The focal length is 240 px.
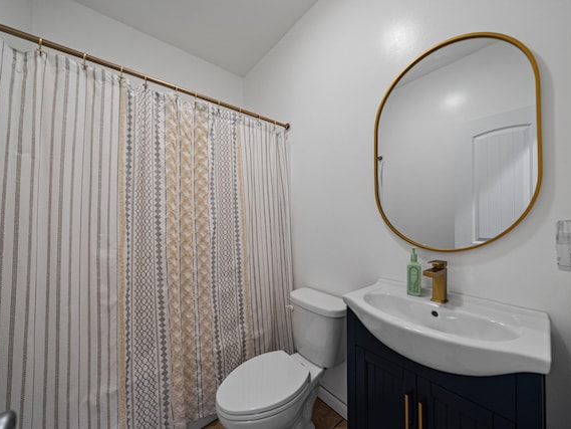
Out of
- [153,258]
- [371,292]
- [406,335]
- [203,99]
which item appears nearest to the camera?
[406,335]

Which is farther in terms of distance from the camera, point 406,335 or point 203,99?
point 203,99

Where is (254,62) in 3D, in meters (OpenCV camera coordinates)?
(-0.27, -1.32, 2.11)

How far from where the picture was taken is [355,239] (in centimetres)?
134

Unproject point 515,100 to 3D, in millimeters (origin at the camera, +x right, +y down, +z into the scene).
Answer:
(828, -408, 834)

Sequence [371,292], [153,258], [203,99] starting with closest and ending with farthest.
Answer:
[371,292], [153,258], [203,99]

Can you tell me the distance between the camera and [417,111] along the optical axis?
43.0 inches

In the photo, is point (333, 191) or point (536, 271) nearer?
point (536, 271)

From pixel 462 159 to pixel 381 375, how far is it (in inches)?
36.2

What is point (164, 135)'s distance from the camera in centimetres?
134

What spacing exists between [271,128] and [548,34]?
1.40 meters

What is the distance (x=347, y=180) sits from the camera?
4.54 ft

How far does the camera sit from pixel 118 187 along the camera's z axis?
1193 millimetres

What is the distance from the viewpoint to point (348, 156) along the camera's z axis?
1.37 metres

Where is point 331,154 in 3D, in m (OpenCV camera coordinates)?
(0.29, -0.37, 1.48)

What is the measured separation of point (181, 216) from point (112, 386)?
2.76ft

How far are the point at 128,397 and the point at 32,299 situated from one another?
624 mm

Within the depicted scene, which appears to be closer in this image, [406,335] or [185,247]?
[406,335]

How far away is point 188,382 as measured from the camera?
4.46 feet

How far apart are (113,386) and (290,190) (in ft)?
4.76

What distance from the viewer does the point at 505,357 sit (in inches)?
22.8

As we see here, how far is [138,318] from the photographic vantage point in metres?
1.23

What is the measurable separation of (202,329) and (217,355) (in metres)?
0.20
